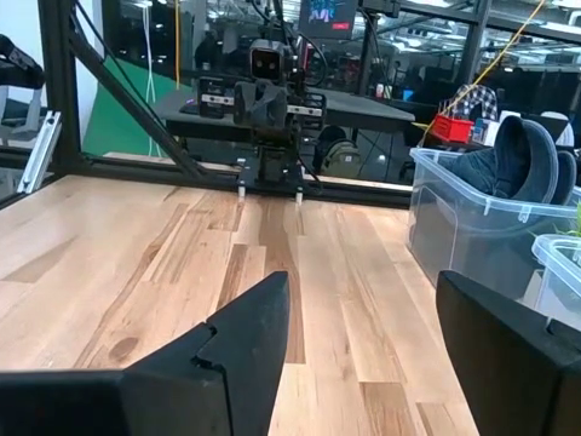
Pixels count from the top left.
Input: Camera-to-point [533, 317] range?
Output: Its depth is about 7.0 centimeters.
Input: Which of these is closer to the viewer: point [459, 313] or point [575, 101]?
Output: Looks like point [459, 313].
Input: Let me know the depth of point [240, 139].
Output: 112.7 centimeters, roughly.
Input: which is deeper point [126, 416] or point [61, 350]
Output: Point [61, 350], it's more distant.
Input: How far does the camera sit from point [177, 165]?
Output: Looks like 75.6 centimeters.
